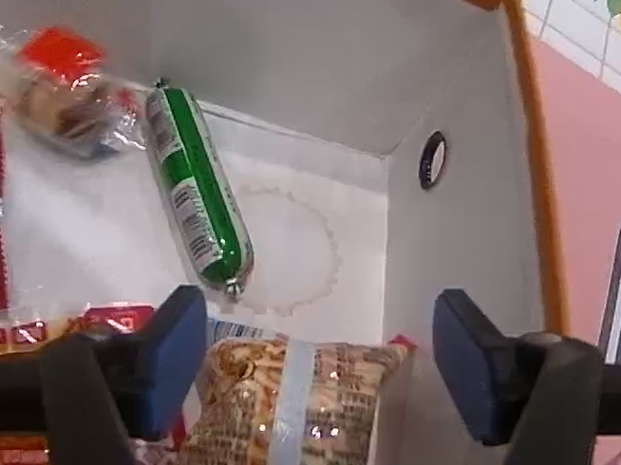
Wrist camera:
Q1. More than 13 mm wide: is that true of the green sausage? Reply YES or NO.
A1. YES.

